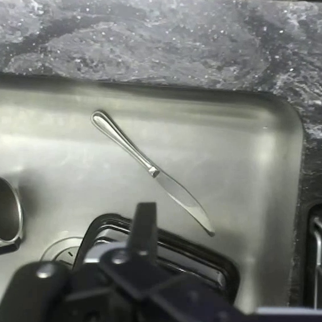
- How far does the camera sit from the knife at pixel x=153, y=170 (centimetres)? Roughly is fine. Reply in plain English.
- The knife at pixel x=153, y=170 sits about 56 cm away.
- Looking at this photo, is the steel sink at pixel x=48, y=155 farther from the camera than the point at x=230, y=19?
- Yes
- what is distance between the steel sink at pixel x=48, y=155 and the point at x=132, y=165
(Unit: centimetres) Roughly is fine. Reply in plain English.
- I'd say 12 cm.
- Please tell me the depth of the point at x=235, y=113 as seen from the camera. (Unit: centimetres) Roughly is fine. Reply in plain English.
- Roughly 53 cm.
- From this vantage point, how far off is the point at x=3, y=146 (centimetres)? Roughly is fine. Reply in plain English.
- About 61 cm from the camera.
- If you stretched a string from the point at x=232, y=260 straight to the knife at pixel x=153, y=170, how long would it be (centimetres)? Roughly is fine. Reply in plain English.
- Straight line: 16 cm.
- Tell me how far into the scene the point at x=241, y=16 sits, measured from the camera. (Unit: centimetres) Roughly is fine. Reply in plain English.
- About 39 cm from the camera.
